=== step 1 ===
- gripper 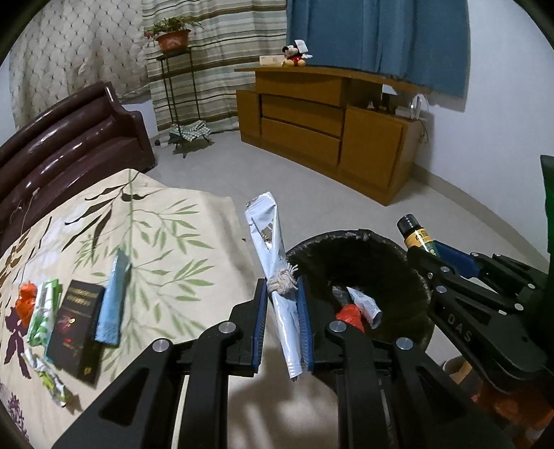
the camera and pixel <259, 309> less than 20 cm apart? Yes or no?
Yes
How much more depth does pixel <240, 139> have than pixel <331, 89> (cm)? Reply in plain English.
It's 96.4 cm farther away.
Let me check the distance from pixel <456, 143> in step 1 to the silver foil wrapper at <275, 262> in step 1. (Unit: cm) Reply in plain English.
The distance is about 157.6 cm.
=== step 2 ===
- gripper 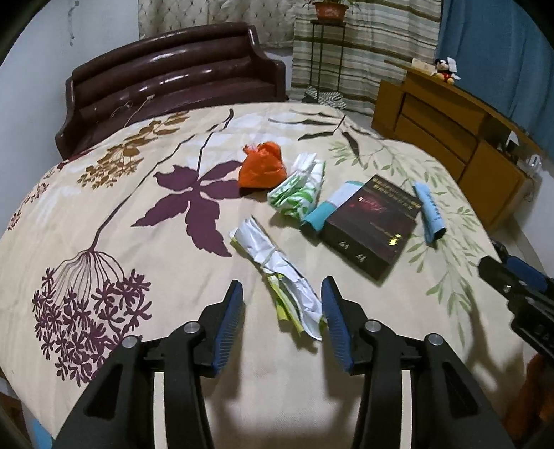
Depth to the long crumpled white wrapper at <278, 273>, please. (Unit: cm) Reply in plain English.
12.9 cm from the camera.
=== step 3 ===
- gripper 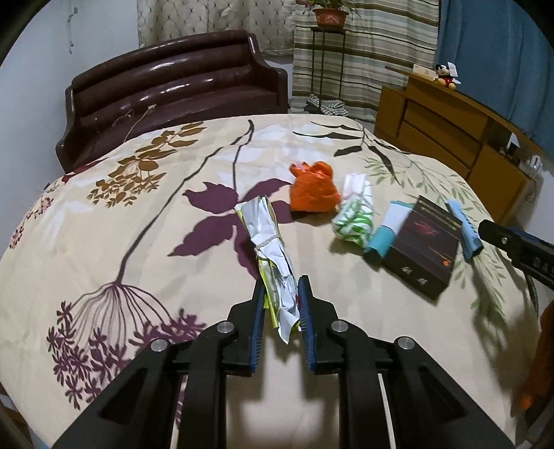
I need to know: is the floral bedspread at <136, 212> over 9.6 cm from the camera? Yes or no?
Yes
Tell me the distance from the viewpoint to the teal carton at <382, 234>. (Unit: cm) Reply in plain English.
Around 15.4 cm.
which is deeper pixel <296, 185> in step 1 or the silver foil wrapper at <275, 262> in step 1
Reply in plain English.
Pixel <296, 185> in step 1 is further away.
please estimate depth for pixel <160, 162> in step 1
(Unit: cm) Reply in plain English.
I'd say 171.7 cm.
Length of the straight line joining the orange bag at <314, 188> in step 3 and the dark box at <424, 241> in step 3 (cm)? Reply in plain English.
9.7 cm
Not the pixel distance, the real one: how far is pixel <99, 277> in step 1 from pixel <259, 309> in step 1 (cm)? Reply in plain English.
Around 19.0 cm.
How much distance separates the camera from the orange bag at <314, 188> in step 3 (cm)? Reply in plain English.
Roughly 16.7 cm.
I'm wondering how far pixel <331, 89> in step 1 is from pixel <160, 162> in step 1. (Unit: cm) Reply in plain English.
153.5 cm
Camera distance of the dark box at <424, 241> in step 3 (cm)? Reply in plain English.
Roughly 14.0 cm.
